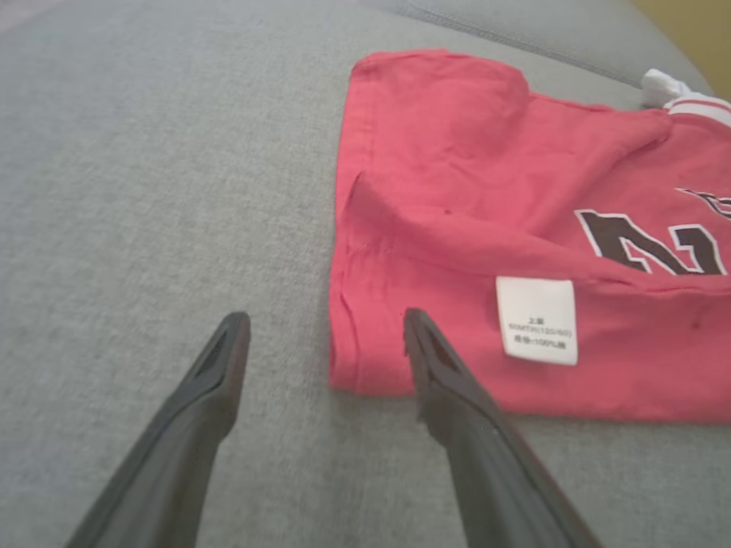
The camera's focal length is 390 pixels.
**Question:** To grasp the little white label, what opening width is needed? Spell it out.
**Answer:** one inch

